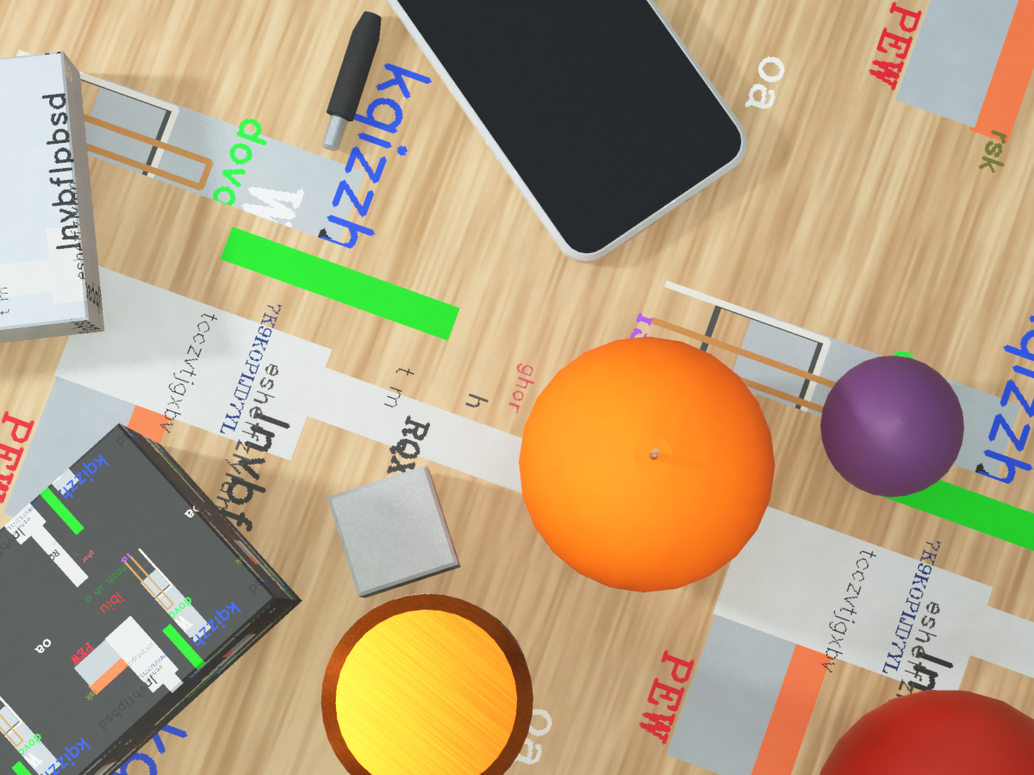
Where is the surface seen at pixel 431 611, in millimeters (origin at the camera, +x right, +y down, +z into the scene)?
(-21, 56, 552)

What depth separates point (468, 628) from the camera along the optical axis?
0.551m

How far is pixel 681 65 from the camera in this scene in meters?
0.696

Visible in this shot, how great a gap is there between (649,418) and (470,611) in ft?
0.318

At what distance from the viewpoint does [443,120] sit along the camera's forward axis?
70.2cm

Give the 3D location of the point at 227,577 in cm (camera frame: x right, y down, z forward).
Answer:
(-8.0, 5.2, 61.2)

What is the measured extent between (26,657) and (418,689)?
0.125m

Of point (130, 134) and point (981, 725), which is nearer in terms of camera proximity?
point (981, 725)

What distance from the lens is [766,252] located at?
0.697m

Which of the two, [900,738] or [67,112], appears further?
[67,112]

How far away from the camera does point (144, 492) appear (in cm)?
61.4

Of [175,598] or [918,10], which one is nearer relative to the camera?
[175,598]

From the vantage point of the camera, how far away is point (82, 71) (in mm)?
704

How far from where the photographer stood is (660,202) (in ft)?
2.266

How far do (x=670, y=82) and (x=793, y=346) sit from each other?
0.300ft

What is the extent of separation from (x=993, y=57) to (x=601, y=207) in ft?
0.442

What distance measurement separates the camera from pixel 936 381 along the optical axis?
658mm
